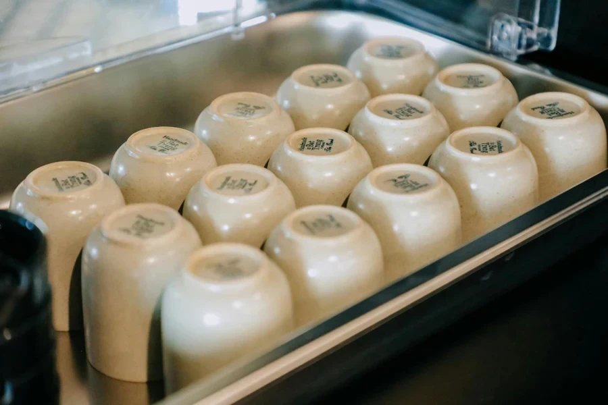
The spot at (94,179) and the beige ceramic cup at (131,287) sit about 97 mm from each other.
The spot at (25,113) and the spot at (517,77) sit about 375 mm from each other.
Along the camera's viewing axis, the beige ceramic cup at (131,287) is 660 mm out.
Measured from the camera, the spot at (600,306) is 741 mm away.
Out of the spot at (94,179) and the spot at (25,113), closest to the camera is the spot at (94,179).
The distance from the camera to the spot at (517,77) comes out to 928 mm.
